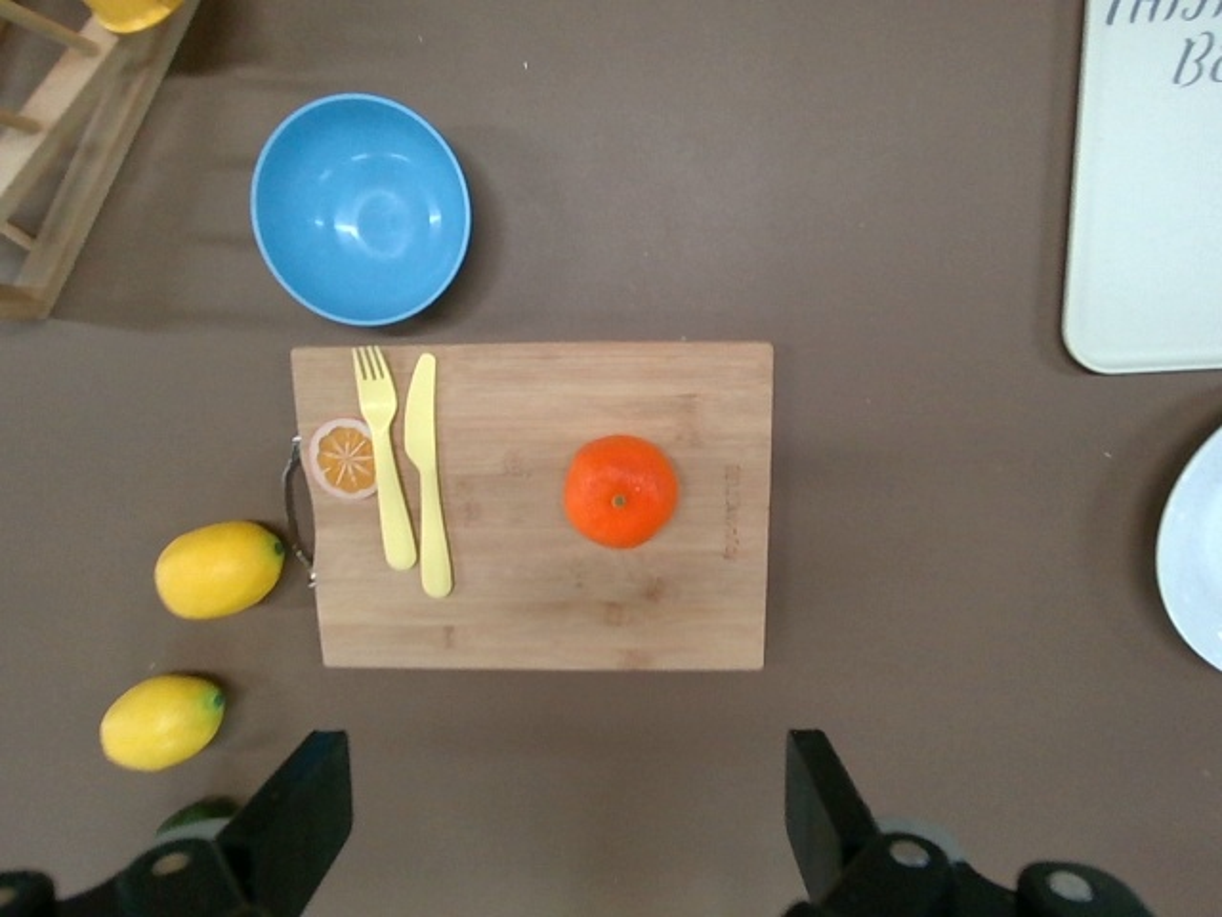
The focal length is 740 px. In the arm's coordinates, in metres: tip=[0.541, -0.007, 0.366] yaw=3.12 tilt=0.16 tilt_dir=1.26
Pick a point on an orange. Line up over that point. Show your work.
Orange: at (621, 490)
Where the gripper would land: (623, 444)
Gap right in the picture ≈ 0.000 m
Gap up in the picture ≈ -0.024 m
Picture right, in the arm's axes = (cos(yaw), sin(yaw)) = (cos(3.12), sin(3.12)) = (-1.000, 0.022)
Picture up, in the arm's axes = (-sin(yaw), cos(yaw)) = (-0.022, -1.000)
Move = gap right × picture right + gap up × picture up = 0.000 × (-1.000, 0.022) + (-0.024) × (-0.022, -1.000) = (0.001, 0.024) m
Target = tip + move = (0.541, -0.007) + (0.001, 0.024) = (0.542, 0.017) m
Distance to move = √(0.001² + 0.024²) = 0.024 m
Lined up before the move (within 0.02 m)? 0.024 ≥ 0.02, so no
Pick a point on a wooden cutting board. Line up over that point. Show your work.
Wooden cutting board: at (535, 505)
Where the gripper would land: (623, 444)
Gap right in the picture ≈ -0.064 m
Gap up in the picture ≈ -0.050 m
Picture right, in the arm's axes = (cos(yaw), sin(yaw)) = (cos(3.12), sin(3.12)) = (-1.000, 0.022)
Picture up, in the arm's axes = (-sin(yaw), cos(yaw)) = (-0.022, -1.000)
Move = gap right × picture right + gap up × picture up = -0.064 × (-1.000, 0.022) + (-0.050) × (-0.022, -1.000) = (0.065, 0.049) m
Target = tip + move = (0.541, -0.007) + (0.065, 0.049) = (0.606, 0.042) m
Distance to move = √(0.065² + 0.049²) = 0.081 m
Lined up before the move (within 0.02 m)? 0.081 ≥ 0.02, so no
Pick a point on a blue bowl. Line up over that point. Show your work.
Blue bowl: at (361, 207)
Where the gripper would land: (623, 444)
Gap right in the picture ≈ -0.170 m
Gap up in the picture ≈ 0.152 m
Picture right, in the arm's axes = (cos(yaw), sin(yaw)) = (cos(3.12), sin(3.12)) = (-1.000, 0.022)
Picture up, in the arm's axes = (-sin(yaw), cos(yaw)) = (-0.022, -1.000)
Move = gap right × picture right + gap up × picture up = -0.170 × (-1.000, 0.022) + 0.152 × (-0.022, -1.000) = (0.167, -0.156) m
Target = tip + move = (0.541, -0.007) + (0.167, -0.156) = (0.708, -0.163) m
Distance to move = √(0.167² + (-0.156)²) = 0.229 m
Lined up before the move (within 0.02 m)? 0.229 ≥ 0.02, so no
